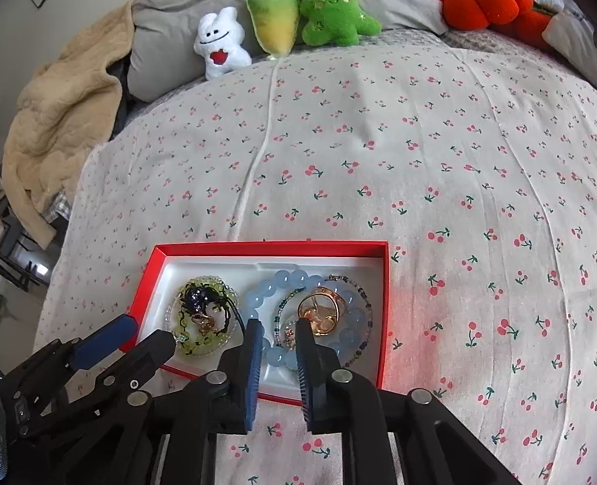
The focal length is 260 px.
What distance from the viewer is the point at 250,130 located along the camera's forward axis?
13.04 inches

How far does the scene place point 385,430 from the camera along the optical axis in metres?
0.050

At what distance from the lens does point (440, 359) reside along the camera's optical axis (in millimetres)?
139

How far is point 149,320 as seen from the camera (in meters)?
0.175

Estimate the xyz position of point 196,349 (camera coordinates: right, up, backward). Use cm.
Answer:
(-6.8, -7.1, -15.4)

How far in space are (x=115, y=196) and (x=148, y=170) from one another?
102mm

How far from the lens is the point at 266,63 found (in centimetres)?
38.0

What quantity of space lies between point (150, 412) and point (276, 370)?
3.72 inches

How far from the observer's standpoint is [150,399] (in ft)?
0.193

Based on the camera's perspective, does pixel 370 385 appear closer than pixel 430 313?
Yes

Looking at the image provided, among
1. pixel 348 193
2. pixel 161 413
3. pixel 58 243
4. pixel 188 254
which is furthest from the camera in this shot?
pixel 58 243

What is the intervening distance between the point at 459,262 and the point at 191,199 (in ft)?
0.939

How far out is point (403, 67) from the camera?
0.279 meters

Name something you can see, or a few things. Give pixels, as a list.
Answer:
- larger gold ring [321,308]
- blue bead bracelet [274,285]

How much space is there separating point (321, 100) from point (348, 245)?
0.243 metres

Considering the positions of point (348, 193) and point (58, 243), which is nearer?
point (348, 193)

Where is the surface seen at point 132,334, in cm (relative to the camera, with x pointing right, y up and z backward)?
(-12.3, -6.7, -15.6)

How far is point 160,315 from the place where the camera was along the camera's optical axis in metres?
0.181
